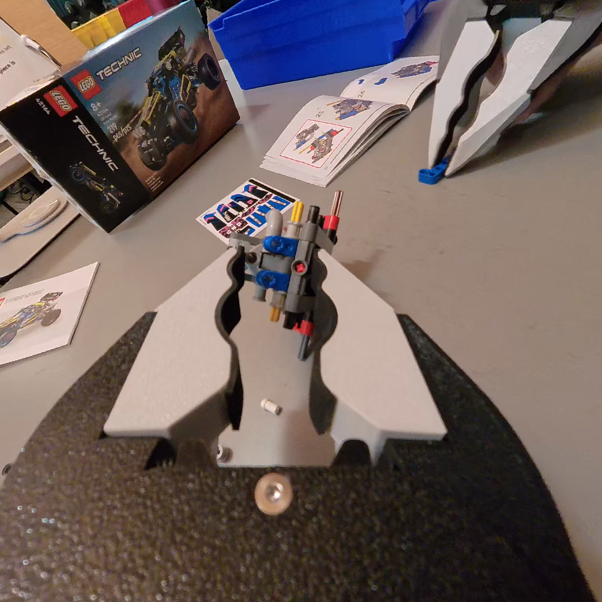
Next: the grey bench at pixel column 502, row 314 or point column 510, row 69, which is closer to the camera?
The grey bench at pixel column 502, row 314
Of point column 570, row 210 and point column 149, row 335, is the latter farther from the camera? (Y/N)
N
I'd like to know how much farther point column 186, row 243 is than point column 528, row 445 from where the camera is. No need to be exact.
0.15 m
